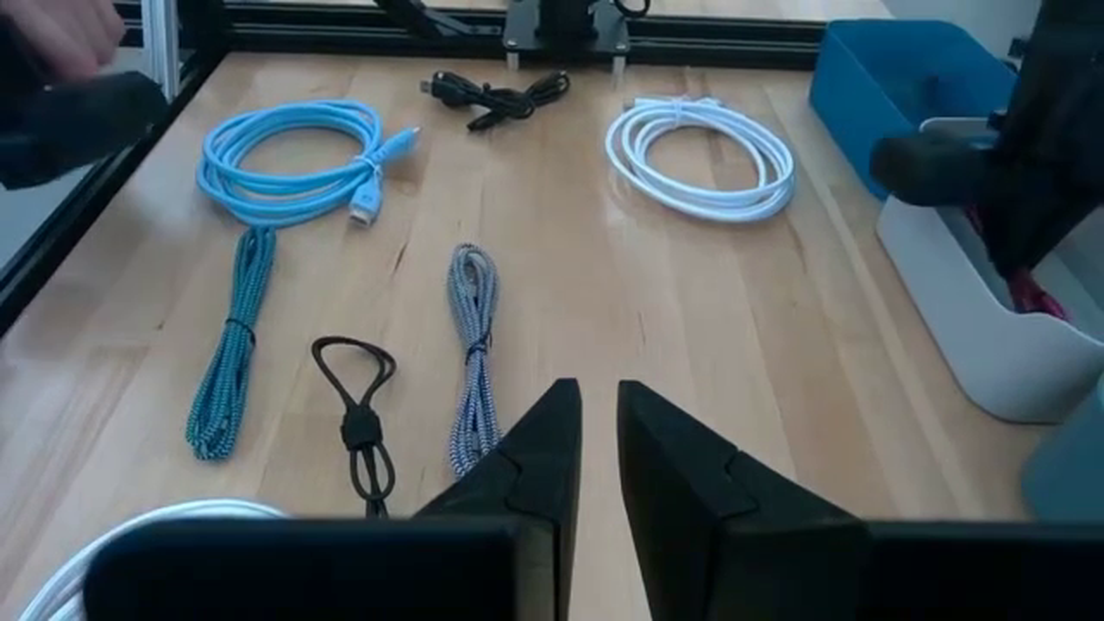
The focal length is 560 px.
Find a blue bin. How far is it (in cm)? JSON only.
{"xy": [906, 71], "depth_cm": 53.3}
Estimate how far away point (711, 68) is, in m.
0.579
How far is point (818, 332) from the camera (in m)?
0.361
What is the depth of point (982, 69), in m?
0.481
